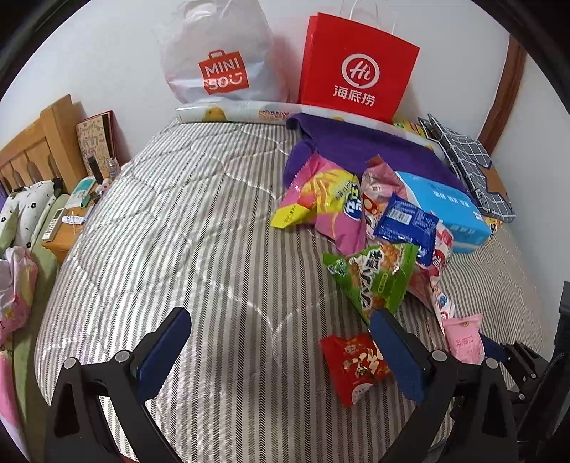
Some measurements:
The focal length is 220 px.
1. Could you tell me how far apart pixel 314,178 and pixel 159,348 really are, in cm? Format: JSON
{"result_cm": 18.6}
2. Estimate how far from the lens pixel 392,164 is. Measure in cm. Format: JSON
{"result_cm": 35.9}
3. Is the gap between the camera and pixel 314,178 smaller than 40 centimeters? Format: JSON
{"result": true}
